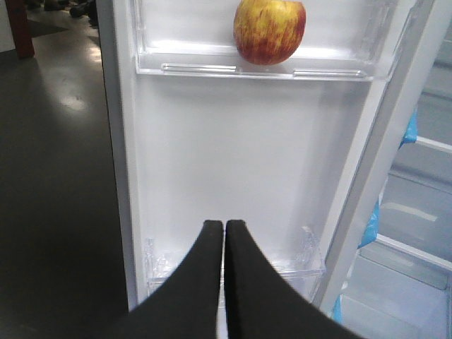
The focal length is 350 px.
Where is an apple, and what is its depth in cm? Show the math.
Pixel: (269, 26)
Edges: (234, 32), (303, 32)
Span in the image = 303 − 234 = 69 px
Physical span ≈ 6.8 cm
Depth = focal length × physical span ÷ span in the image = 350 × 6.8 ÷ 69 = 34.5 cm
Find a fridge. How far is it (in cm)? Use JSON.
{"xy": [284, 147], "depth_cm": 49.9}
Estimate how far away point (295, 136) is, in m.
0.49
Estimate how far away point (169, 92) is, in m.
0.42
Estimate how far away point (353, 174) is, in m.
0.47
